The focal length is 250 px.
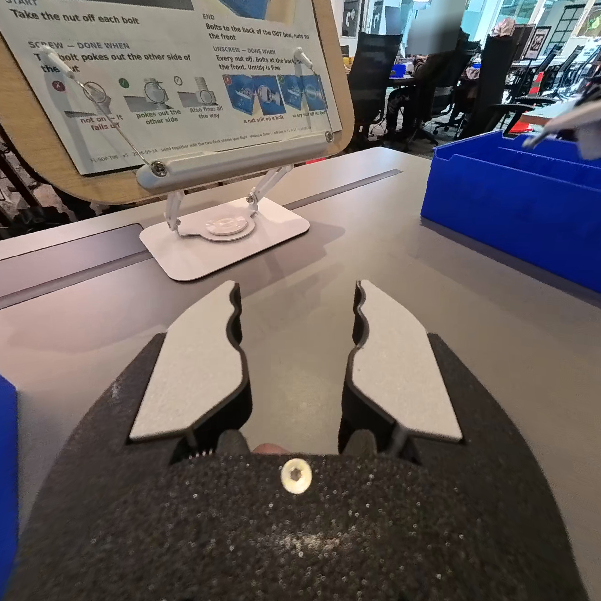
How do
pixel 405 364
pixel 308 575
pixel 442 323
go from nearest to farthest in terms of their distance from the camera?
pixel 308 575, pixel 405 364, pixel 442 323

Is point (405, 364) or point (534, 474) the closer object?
point (534, 474)

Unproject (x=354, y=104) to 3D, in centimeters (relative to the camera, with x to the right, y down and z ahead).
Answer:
(53.9, -196.2, 251.8)

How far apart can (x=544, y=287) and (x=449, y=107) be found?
4510 millimetres

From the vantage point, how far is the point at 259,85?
0.257 meters

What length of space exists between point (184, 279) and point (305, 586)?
31.1 cm

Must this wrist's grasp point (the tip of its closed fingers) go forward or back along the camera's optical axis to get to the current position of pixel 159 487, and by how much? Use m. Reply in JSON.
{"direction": "back", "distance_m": 0.096}

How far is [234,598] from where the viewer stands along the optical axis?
36 millimetres

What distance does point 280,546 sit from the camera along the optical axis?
4.1 centimetres

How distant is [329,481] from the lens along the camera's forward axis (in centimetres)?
4.8

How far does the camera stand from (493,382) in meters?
0.217

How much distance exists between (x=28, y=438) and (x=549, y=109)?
222.1cm

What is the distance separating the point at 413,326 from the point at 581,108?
0.432 m

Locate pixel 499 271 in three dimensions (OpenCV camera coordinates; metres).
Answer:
(0.258, -0.038, 0.328)

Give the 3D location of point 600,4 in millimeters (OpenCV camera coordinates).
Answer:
(4792, -4722, 4027)

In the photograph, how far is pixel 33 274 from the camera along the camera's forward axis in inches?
12.50

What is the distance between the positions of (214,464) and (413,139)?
4.159 metres

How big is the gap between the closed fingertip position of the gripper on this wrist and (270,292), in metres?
0.157

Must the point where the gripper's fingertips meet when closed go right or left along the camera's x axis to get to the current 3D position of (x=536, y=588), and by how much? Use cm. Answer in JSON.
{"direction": "right", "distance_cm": 3.6}

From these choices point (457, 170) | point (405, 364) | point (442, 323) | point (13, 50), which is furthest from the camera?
point (457, 170)

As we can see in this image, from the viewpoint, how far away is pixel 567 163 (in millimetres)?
398

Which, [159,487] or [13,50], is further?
[13,50]

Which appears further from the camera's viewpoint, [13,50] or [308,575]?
[13,50]

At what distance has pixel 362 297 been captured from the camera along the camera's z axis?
0.367ft

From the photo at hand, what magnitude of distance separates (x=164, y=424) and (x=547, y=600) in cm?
7.6

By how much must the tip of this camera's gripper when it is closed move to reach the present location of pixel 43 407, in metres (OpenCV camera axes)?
(-0.202, 0.094, 0.056)

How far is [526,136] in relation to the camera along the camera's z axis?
42.2cm
